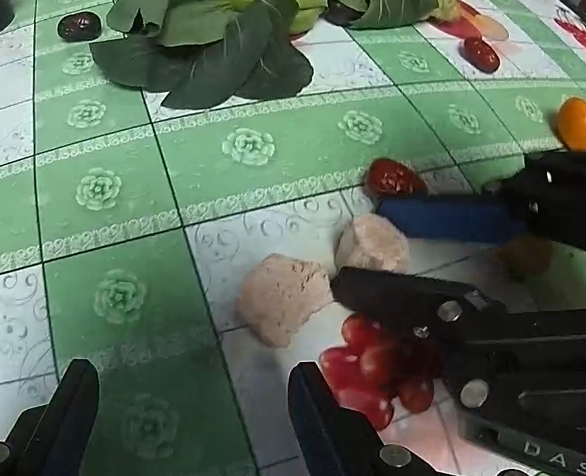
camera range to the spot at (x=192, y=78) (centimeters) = 20.3
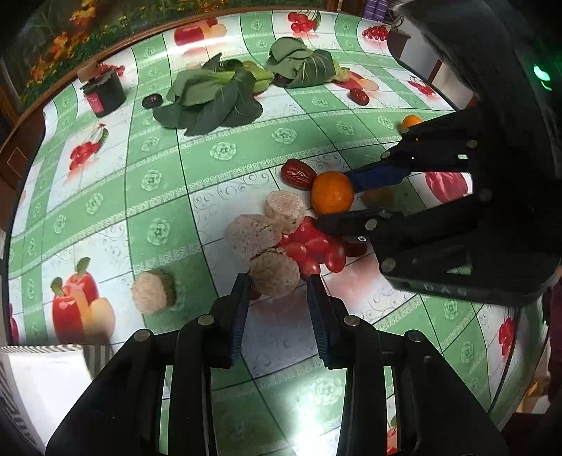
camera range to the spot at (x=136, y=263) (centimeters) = 13.4
